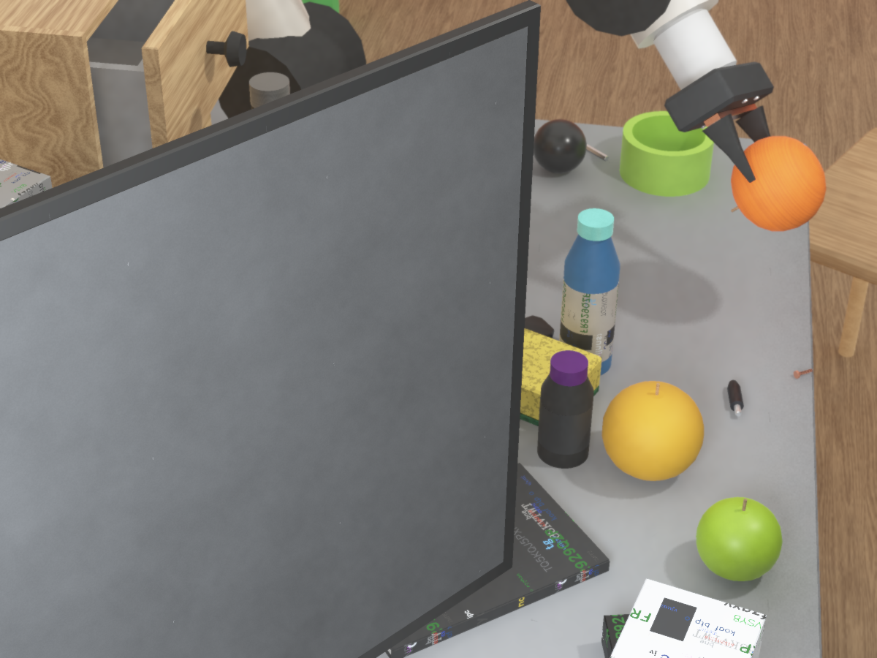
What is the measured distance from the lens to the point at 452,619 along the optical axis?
45.09 inches

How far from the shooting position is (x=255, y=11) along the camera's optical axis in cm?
150.6

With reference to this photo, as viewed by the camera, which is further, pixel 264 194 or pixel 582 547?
pixel 582 547

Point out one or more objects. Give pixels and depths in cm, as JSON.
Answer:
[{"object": "bottle", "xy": [591, 287], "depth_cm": 133.7}]

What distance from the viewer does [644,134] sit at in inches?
66.44

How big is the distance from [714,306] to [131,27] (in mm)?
584

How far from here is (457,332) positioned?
0.845 m

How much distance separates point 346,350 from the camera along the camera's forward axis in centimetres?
78.9

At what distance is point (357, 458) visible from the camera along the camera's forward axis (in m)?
0.835

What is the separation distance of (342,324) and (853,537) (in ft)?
6.176

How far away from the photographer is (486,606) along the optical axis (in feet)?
3.793

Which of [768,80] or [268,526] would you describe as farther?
[768,80]

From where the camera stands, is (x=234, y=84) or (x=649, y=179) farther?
(x=649, y=179)

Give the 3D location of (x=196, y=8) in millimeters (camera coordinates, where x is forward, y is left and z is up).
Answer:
(1199, 182, 241)

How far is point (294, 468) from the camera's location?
80.2 centimetres

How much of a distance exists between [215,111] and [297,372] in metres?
1.058

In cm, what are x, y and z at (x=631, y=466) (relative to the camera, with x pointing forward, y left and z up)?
(125.4, -15.2, -10.8)

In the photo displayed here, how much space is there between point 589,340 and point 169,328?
28.15 inches
